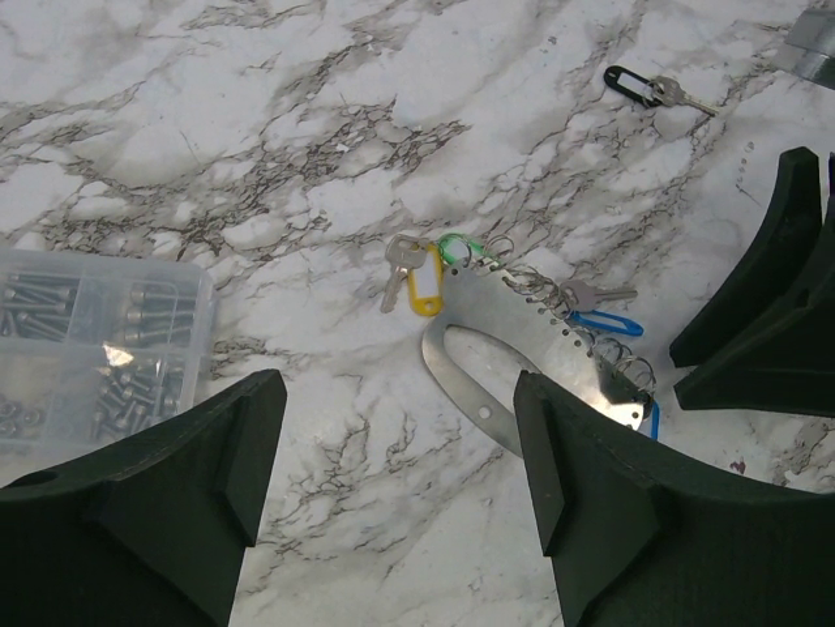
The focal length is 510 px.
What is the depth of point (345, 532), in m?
0.29
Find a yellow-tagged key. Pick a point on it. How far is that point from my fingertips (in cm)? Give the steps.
Where the fingertips would meet: at (398, 384), depth ≈ 14.9 cm
Yellow-tagged key: at (424, 280), depth ≈ 33.0 cm
Ahead = object depth - fingertip depth = 33.0 - 14.9 = 18.1 cm
Right of the fingertips ≈ 0.9 cm
Down from the fingertips ≈ -4.4 cm
Distance = sqrt(ahead^2 + right^2 + down^2) = sqrt(18.1^2 + 0.9^2 + (-4.4)^2) = 18.6 cm
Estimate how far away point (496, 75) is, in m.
0.38
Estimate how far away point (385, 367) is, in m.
0.32
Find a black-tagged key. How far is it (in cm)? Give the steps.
Location: (621, 79)
Edge pixels: (604, 71), (659, 99)
Span in pixels = sqrt((659 - 604)^2 + (99 - 71)^2) = 62 px
Physical span ≈ 4.6 cm
Distance = focal length * physical span / span in pixels = 510 * 4.6 / 62 = 37.8 cm
